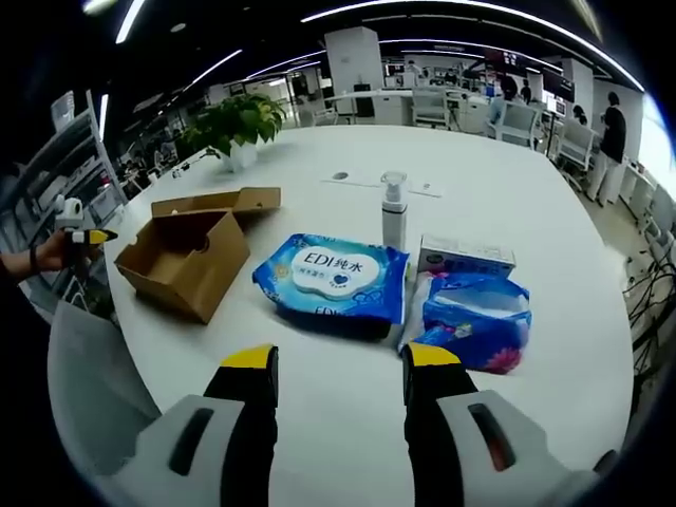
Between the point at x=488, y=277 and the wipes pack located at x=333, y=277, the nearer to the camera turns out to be the point at x=488, y=277.
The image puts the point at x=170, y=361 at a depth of 22.7 centimeters.
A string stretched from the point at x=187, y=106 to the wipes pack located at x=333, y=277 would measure 666.4 centimeters.
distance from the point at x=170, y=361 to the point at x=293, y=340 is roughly 20.3 centimeters
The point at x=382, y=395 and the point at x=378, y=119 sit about 328.5 centimeters from each other.
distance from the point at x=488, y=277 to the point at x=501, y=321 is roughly 4.9 centimeters
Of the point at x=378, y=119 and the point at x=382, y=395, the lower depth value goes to the point at x=382, y=395.
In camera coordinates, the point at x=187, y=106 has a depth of 395.1 centimeters.
